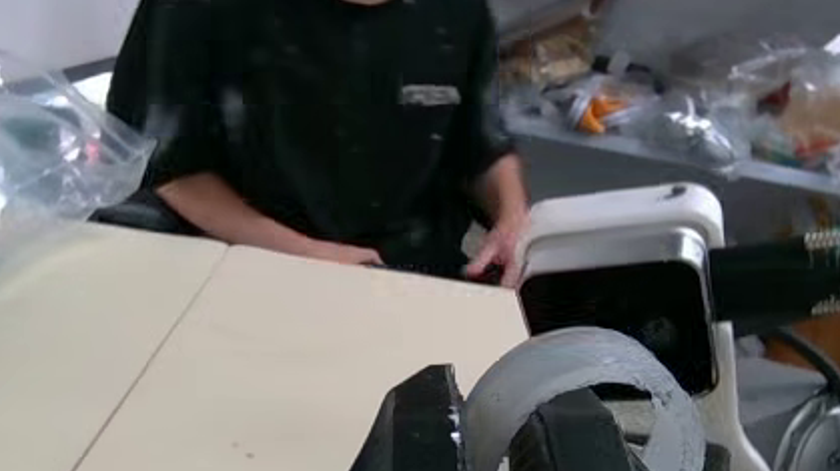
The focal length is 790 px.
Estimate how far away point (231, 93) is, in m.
0.898
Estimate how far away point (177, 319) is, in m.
0.542
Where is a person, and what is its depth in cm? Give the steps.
Pixel: (331, 89)
Edge pixels: (117, 68), (496, 68)
Apparent size = 496 - 117 = 379 px
True size ≈ 46.6 cm
Depth = focal length · true size / apparent size = 790 · 46.6 / 379 = 97.1 cm
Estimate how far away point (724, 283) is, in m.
0.170
